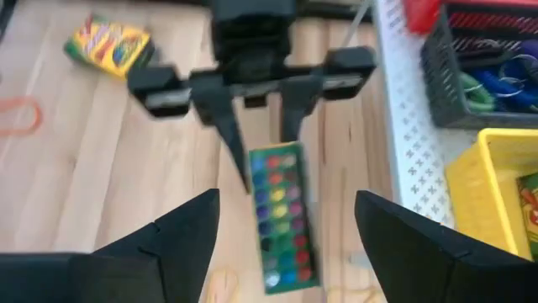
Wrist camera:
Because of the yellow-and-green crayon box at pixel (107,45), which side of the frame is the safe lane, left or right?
Right
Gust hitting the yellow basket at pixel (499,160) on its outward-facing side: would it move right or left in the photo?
Left
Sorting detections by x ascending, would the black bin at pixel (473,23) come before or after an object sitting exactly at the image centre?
After
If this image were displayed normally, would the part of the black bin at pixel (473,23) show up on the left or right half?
Right
